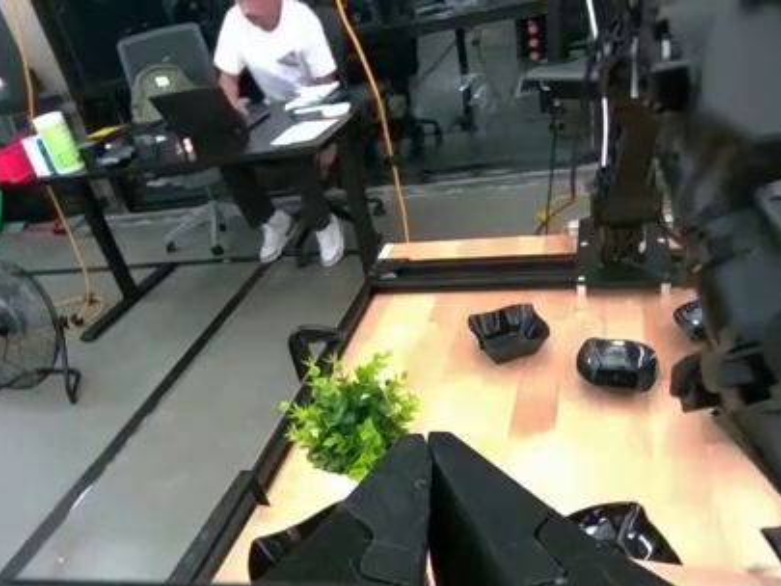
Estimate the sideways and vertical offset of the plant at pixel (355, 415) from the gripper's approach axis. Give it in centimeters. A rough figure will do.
left 2cm / down 18cm
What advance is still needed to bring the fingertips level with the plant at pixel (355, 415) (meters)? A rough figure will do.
approx. 0.40m
